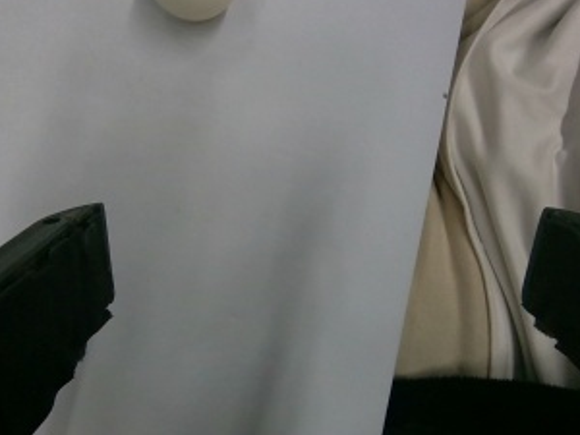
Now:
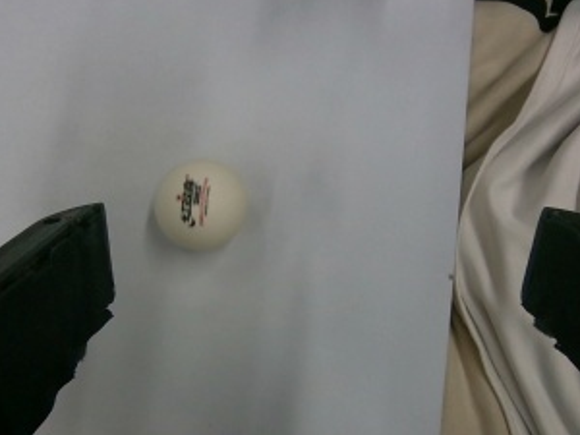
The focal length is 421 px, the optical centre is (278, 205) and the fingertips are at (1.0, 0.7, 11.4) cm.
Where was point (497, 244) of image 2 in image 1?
[494, 95]
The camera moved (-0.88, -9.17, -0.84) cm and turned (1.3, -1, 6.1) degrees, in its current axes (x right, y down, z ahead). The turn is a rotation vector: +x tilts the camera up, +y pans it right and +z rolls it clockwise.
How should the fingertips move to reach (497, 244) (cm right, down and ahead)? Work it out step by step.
Same point in image 1: (494, 95)
Lens distortion: small
With the camera's turn undone = (494, 95) rotated by (-1.3, 1, -6.1) degrees = (489, 81)
Parallax in y = 81 − 244 = -163 px
Pixels from centre = 81 − 205 = -124 px
Depth = (focal length × move down − pixels from centre × move ahead) ÷ parallax = (421 × (-9.17) − (-124) × (-0.84)) ÷ (-163) = (-3860.57 − 104.16) ÷ (-163) = -3964.73 ÷ (-163) = 24.3 cm
Right of the camera = (x − centre x) × depth ÷ focal length = (497 − 278) × 24.3 ÷ 421 = 12.6 cm
Down from the camera = (y − centre y) × depth ÷ focal length = (244 − 205) × 24.3 ÷ 421 = 2.3 cm
Offset = (right, down, depth) − fingertips = (12.6, 2.3, 24.3) − (1.0, 0.7, 11.4) = (11.6, 1.6, 12.9) cm
Between the fingers? no
